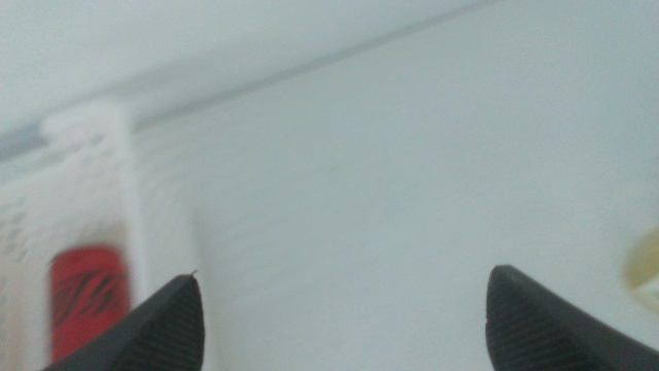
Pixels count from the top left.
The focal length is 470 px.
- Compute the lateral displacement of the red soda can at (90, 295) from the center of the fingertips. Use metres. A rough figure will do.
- Best guess: 0.18 metres left.
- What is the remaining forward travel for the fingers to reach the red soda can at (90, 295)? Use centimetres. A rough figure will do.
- That'd be 20 centimetres.
